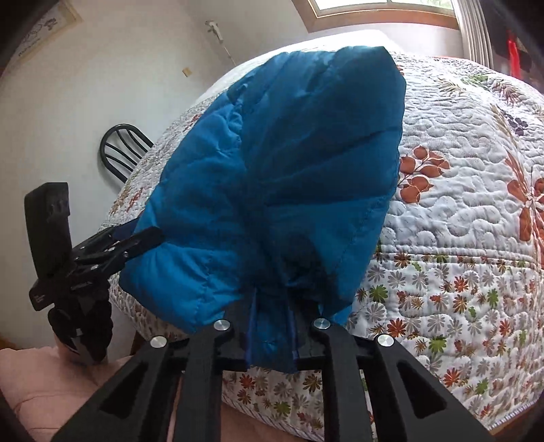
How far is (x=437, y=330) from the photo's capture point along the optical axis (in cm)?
9.5

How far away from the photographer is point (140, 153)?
3.659 ft

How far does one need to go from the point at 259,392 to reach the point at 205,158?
0.189 meters

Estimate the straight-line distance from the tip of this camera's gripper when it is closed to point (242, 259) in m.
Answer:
0.028

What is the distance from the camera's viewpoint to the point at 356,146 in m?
0.094

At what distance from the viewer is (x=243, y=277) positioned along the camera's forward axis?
0.429 feet

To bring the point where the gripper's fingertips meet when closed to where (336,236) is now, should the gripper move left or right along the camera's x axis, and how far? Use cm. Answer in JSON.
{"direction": "right", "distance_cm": 3.1}

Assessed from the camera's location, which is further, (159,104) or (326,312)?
(159,104)

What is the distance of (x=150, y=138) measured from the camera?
119.8 centimetres

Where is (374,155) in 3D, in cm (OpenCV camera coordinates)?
(5.2, -3.9, 9.2)

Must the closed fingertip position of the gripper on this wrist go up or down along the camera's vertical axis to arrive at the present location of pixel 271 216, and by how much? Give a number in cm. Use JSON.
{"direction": "up", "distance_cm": 4.5}

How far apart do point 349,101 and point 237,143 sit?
0.292 ft

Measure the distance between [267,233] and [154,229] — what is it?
108mm

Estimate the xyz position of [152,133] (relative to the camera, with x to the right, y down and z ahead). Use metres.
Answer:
(-0.858, -0.707, 1.203)

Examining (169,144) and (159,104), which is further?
(159,104)

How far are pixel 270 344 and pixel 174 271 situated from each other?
9.0 centimetres

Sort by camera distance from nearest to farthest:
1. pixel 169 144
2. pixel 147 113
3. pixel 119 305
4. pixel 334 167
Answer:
pixel 334 167
pixel 119 305
pixel 169 144
pixel 147 113

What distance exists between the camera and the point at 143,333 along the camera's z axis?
0.684ft

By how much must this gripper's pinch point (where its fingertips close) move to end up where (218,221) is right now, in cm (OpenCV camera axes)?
(-3.9, -4.4, 1.4)

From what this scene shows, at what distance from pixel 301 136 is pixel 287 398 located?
0.172 metres

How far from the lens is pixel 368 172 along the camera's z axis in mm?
95

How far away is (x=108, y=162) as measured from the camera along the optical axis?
0.928 m

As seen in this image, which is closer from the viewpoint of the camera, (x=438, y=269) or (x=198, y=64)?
(x=438, y=269)

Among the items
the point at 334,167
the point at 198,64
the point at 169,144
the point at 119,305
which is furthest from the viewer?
the point at 198,64

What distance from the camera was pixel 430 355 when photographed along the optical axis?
8.9 cm

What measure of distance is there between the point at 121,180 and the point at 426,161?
1.418 meters

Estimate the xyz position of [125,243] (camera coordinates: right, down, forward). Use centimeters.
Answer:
(-12.2, 1.0, 14.3)
